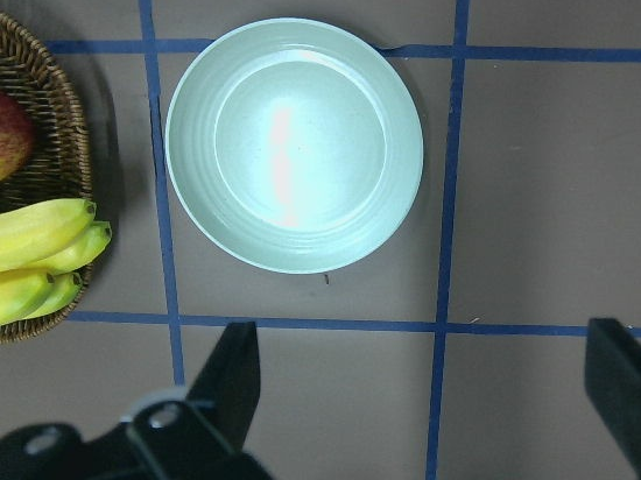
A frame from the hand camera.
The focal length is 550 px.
From this vantage point, how far off is the plate @ (294, 146)? Around 43.3cm
In the picture from the camera on the wrist, what's the up/down difference between the basket @ (62, 119) and the gripper's direction line? Up by 4.5cm
To center the gripper's aim on the plate @ (294, 146), which vertical direction in the camera picture? Up
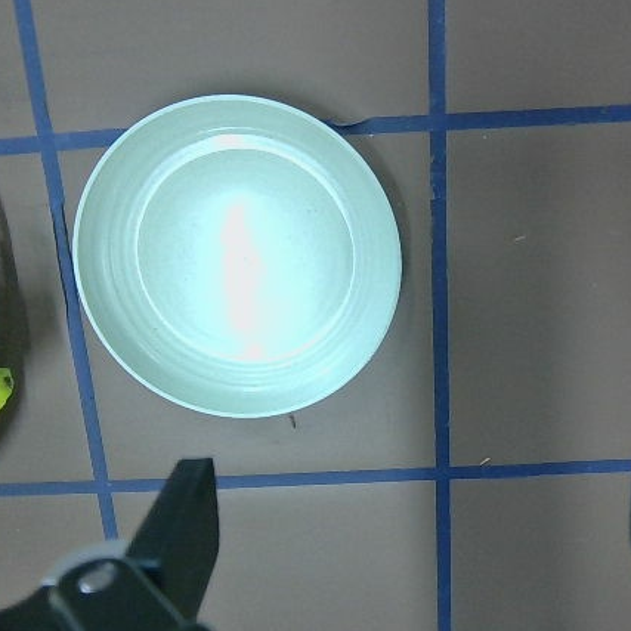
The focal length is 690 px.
From this vantage point, how far off is the plate @ (237, 253)? Around 43.2cm
In the picture from the camera on the wrist, what's the up/down difference between the plate @ (237, 253) and the gripper's direction line? Up by 1.2cm
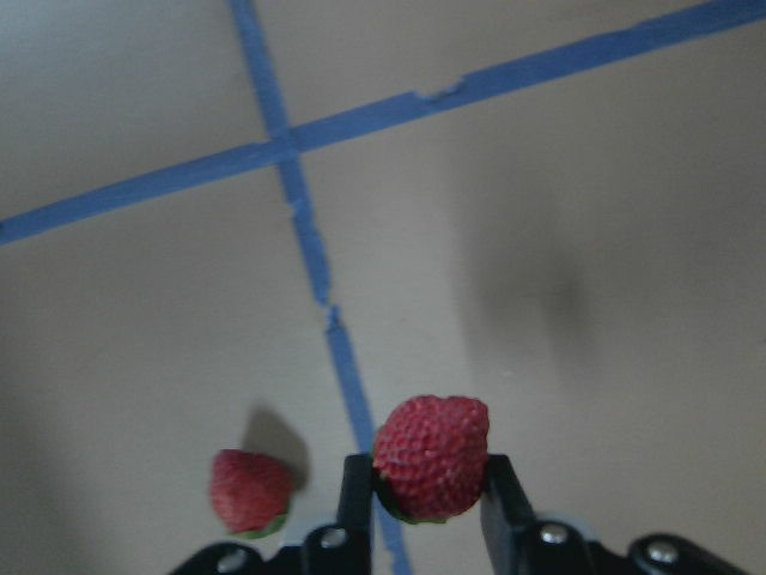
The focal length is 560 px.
From this vantage point, how far off is the held strawberry @ (431, 455)? Around 13.5cm
In the picture from the camera on the wrist, what's the up/down difference between the held strawberry @ (431, 455) and the gripper's direction line? Up by 2.0cm
